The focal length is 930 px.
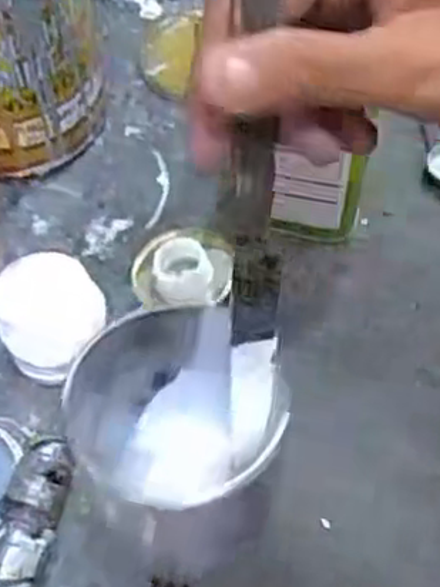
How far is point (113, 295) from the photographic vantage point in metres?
0.74

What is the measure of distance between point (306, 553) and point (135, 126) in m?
0.40

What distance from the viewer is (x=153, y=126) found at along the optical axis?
827 millimetres

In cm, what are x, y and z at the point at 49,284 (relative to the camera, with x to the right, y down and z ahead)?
(-12.0, -0.6, 66.5)

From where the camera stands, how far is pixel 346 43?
10.41 inches

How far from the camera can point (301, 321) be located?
688 millimetres

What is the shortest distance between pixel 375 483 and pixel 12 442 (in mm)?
265

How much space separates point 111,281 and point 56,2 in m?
0.21

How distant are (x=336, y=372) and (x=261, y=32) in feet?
1.45

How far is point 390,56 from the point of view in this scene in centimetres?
26.3

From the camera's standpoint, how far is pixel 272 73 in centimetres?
26.0

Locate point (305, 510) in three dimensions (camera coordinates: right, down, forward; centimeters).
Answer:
(5.9, 15.0, 63.6)

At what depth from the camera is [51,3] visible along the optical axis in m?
0.68

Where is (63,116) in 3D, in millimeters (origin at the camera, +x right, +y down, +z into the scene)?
(-126, -143, 762)

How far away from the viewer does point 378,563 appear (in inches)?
24.65

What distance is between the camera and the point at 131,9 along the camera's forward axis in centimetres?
88.8
